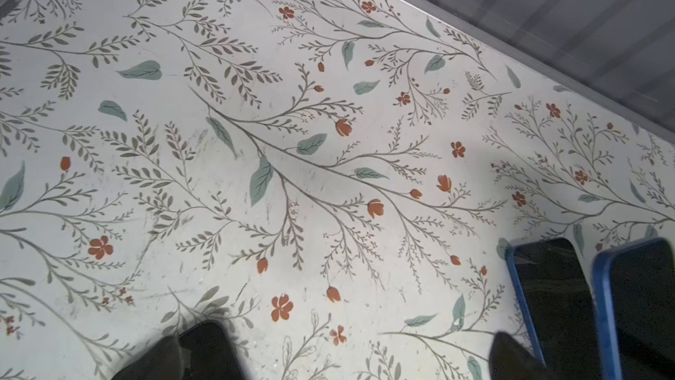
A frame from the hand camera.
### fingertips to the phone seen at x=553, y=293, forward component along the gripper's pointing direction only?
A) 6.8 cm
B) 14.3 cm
B

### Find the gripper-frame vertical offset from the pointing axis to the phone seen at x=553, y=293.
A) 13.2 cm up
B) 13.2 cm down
B

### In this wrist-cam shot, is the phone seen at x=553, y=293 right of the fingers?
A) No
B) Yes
B

